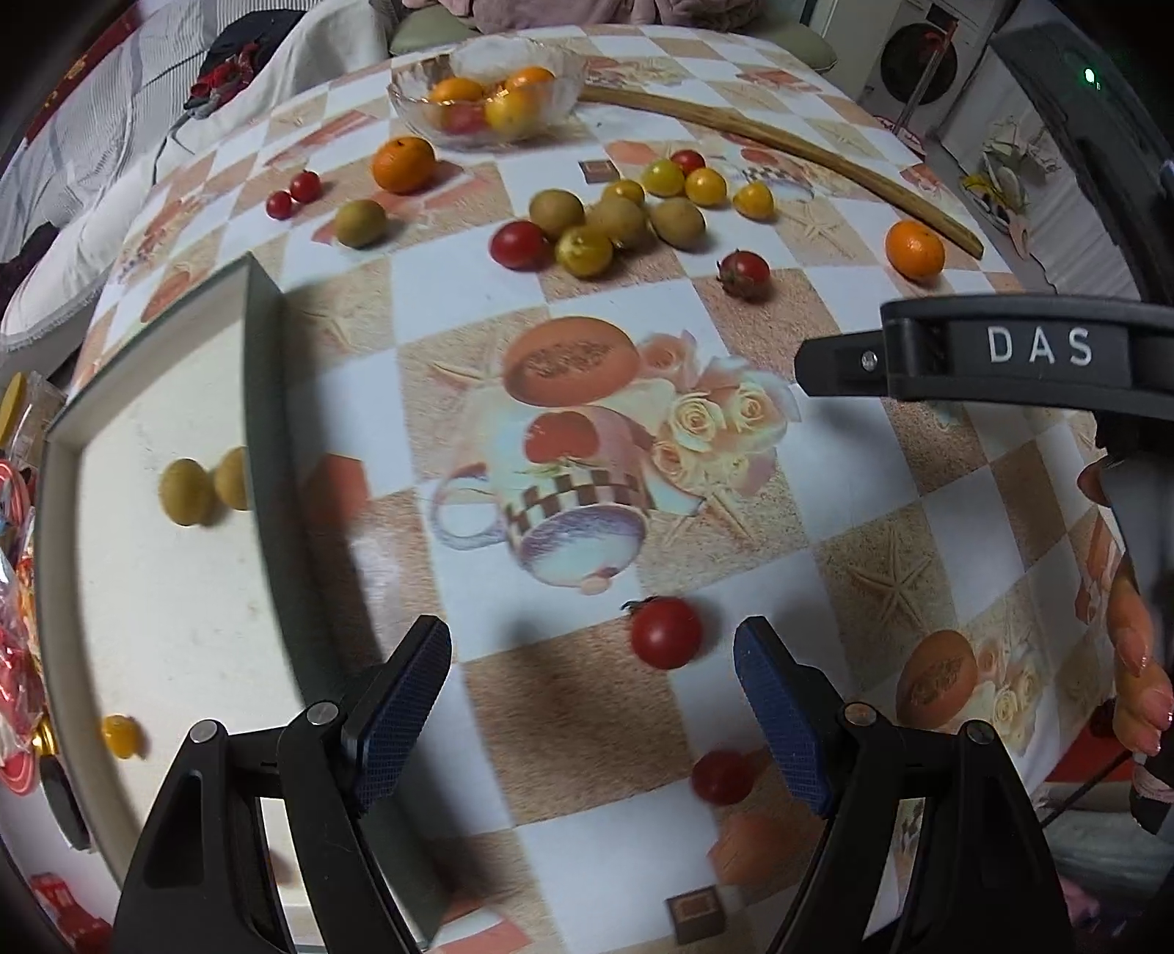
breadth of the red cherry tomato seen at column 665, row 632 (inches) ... 0.9
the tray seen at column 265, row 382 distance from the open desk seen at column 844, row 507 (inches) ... 9.3
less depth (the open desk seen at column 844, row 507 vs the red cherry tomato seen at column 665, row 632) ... red cherry tomato
